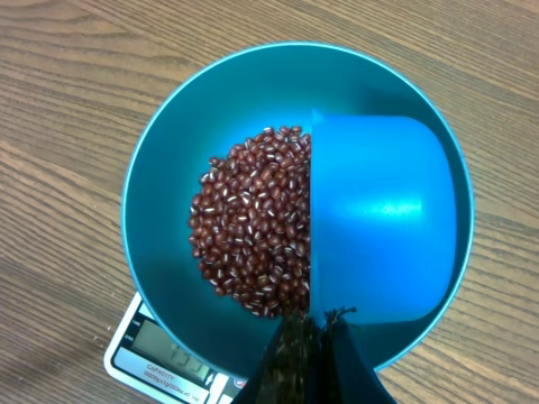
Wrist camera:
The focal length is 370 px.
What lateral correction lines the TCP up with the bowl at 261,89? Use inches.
Just about 1.5 inches left.

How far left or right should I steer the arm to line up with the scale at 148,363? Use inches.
From here, 4.5 inches left.

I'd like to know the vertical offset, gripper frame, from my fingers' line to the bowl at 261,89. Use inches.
Around 1.6 inches up, I think.

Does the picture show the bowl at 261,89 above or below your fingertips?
In the picture, the bowl at 261,89 is above the fingertips.

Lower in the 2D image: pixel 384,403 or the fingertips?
Pixel 384,403 is lower in the 2D image.

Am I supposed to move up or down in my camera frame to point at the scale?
Shift down.

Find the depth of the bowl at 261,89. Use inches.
Maybe 8.3 inches.

